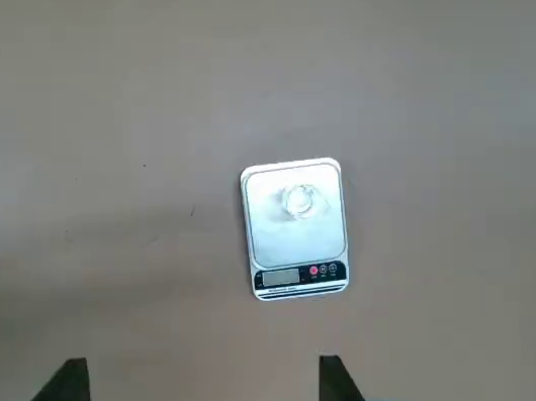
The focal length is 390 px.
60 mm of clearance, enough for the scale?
no
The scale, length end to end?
around 203 mm
